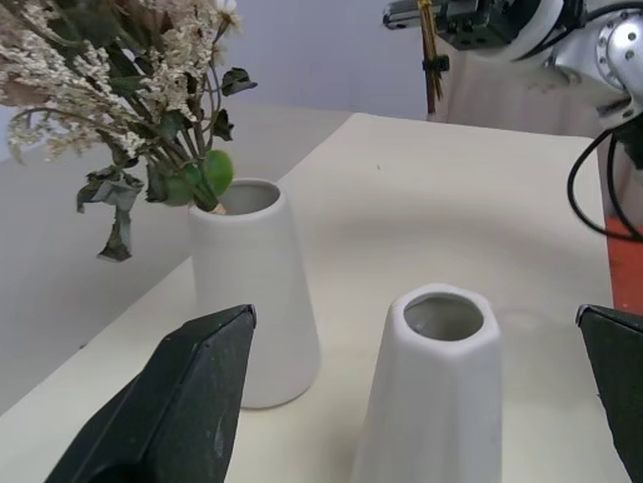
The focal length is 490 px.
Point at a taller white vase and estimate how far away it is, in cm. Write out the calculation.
Pixel: (247, 253)
Opposite edges: (197, 304), (306, 282)
Span in pixels = √((306 - 197)² + (304 - 282)²) = 111 px
True span ≈ 6.6 cm
Distance = focal length × true span / span in pixels = 490 × 6.6 / 111 = 29.1 cm
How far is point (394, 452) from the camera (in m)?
0.20
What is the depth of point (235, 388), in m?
0.09
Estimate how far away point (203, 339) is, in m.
0.08
